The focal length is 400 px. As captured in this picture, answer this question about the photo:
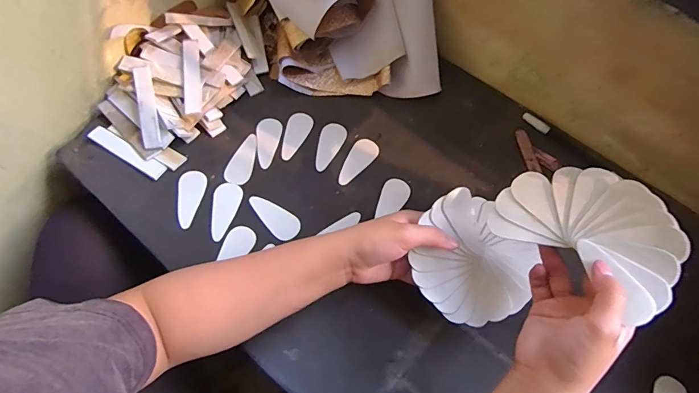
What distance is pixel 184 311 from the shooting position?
14.29 inches

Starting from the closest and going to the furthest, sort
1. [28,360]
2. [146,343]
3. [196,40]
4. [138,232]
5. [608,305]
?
[28,360]
[608,305]
[146,343]
[138,232]
[196,40]

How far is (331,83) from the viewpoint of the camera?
54.0 centimetres

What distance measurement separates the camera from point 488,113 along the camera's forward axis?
0.530m

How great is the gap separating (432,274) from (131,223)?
339 mm

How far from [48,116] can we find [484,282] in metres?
0.530

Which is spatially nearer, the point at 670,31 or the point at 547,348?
the point at 547,348

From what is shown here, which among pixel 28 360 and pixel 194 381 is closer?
pixel 28 360

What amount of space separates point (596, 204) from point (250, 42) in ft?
1.508

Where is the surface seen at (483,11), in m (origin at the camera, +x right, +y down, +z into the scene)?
(0.164, -0.226, 0.488)

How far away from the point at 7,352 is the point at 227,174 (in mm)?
282

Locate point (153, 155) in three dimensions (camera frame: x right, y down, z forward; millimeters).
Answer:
(-237, -49, 483)

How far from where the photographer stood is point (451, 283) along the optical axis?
15.57 inches

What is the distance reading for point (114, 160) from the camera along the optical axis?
19.12 inches

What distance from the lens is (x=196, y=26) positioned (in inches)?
20.41

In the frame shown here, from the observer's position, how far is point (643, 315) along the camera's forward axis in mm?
300

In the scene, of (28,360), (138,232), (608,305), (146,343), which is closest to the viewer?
(28,360)

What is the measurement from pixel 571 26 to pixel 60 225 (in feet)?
2.128

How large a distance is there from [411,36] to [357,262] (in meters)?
0.305

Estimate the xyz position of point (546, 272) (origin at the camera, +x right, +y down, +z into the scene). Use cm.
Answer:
(17.6, 6.8, 35.7)

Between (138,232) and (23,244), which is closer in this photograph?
(138,232)

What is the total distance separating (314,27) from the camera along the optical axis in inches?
19.18

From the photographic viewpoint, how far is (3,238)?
521 mm
